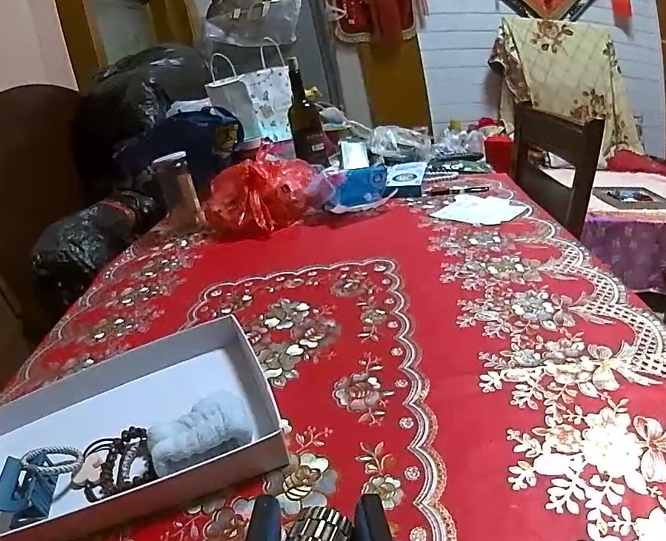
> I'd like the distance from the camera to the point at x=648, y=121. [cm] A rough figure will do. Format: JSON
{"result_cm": 256}
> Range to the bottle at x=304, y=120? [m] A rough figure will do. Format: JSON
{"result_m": 1.08}
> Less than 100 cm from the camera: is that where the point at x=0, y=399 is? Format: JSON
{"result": true}
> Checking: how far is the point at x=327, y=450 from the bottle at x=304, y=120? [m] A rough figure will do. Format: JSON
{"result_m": 0.91}
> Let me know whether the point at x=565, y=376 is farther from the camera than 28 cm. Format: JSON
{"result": true}
